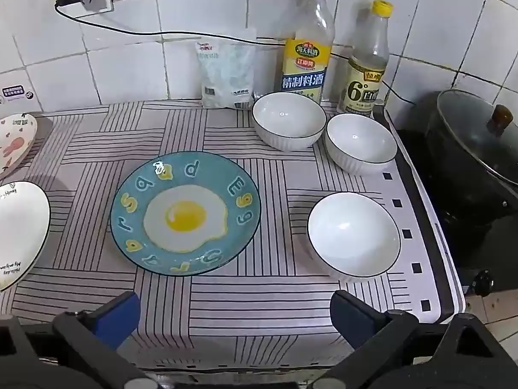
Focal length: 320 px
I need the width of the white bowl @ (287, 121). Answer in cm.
11.9 cm
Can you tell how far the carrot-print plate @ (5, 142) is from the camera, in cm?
53.5 cm
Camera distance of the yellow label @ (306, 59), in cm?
45.2 cm
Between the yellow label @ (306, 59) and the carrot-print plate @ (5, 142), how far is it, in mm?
618 mm
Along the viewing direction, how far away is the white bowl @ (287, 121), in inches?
20.5 in
